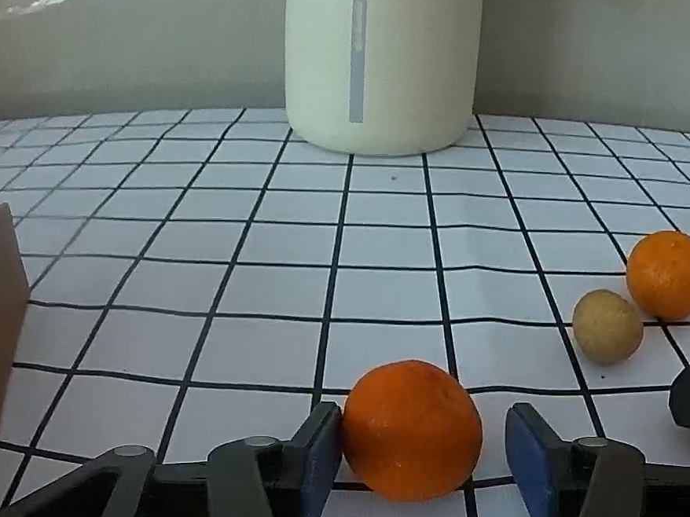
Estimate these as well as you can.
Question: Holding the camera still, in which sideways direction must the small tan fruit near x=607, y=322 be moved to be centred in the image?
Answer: Left

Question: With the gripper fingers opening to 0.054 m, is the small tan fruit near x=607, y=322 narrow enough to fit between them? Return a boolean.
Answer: True

